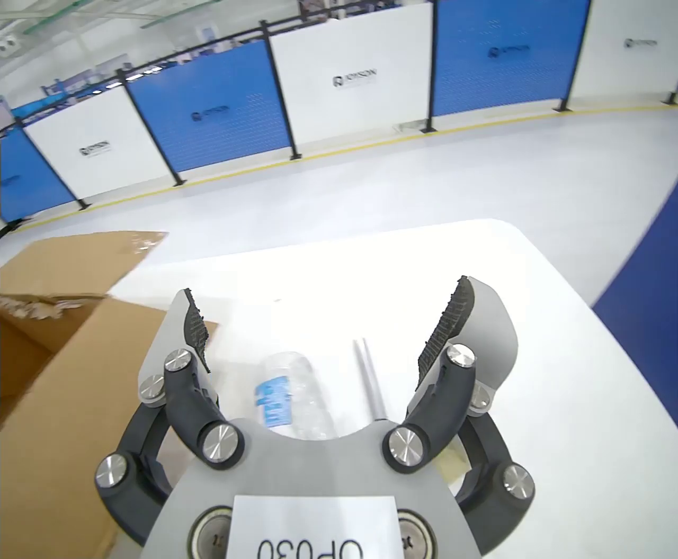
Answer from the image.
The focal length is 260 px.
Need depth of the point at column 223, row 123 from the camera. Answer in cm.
260
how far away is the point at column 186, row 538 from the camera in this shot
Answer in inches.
2
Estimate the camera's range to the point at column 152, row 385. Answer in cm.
8
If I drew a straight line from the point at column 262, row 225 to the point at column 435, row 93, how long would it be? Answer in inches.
85
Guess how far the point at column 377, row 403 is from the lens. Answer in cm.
28
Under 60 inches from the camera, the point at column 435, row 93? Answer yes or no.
No.
